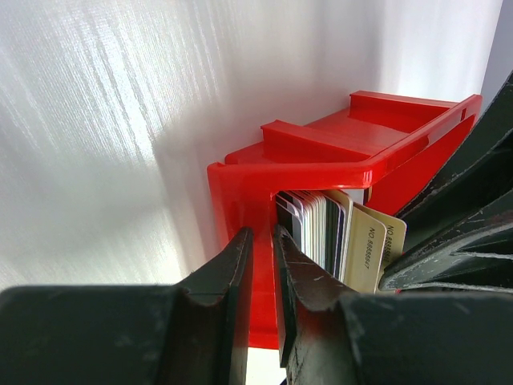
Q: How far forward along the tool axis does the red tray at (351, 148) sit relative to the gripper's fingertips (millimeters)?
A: 26 millimeters.
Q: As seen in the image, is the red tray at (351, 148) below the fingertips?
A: No.
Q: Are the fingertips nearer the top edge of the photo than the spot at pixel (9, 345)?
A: Yes.
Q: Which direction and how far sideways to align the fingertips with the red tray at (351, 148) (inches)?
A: 1.6 inches right.
